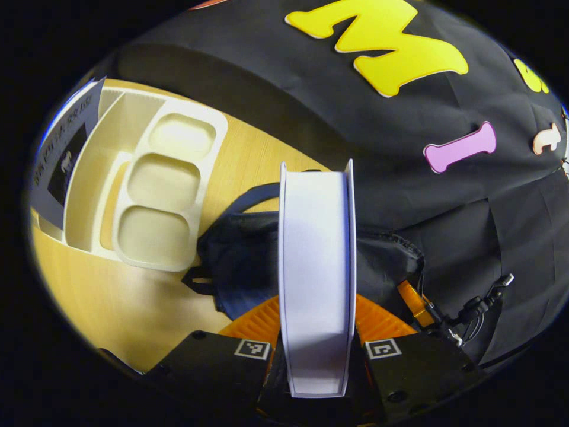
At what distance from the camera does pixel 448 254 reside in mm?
564

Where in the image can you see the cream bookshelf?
(133, 184)

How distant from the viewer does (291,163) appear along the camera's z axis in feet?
1.81

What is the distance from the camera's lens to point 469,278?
0.54m

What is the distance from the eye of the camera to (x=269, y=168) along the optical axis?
49.2cm

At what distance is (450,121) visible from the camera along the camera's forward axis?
287mm

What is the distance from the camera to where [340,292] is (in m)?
0.09

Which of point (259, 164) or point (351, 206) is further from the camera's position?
point (259, 164)

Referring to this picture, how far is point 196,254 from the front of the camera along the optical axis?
0.30 meters

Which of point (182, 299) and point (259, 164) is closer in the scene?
point (182, 299)

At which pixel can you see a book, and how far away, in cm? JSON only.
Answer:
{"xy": [317, 273], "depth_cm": 9.4}

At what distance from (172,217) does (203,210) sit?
6.61 inches

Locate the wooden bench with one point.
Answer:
(115, 308)

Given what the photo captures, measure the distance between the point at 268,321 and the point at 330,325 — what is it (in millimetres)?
37

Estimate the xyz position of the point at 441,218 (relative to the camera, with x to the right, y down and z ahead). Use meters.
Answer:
(0.683, 0.024, 0.612)

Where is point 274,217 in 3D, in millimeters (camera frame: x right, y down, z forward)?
(-20, 9, 376)

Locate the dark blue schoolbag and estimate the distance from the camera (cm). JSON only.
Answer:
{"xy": [240, 261], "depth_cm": 34.8}

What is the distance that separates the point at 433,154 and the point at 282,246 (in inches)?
23.17

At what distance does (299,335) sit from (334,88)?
1.540 ft

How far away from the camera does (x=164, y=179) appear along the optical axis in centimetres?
18.7

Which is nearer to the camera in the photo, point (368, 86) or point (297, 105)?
point (368, 86)
